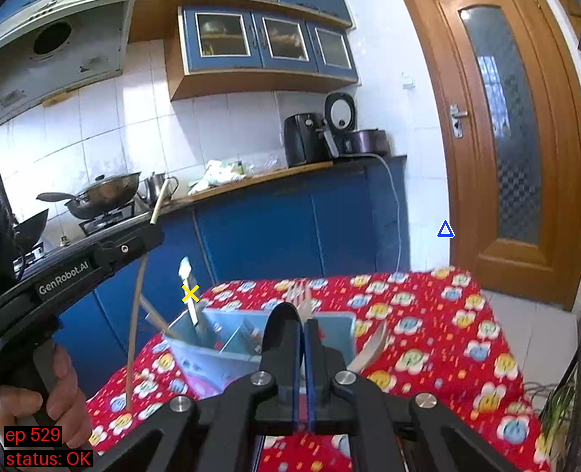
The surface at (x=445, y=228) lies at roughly 134 centimeters from the camera.
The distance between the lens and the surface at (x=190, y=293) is 28 centimeters.
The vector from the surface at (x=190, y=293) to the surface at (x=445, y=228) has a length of 148 centimeters.
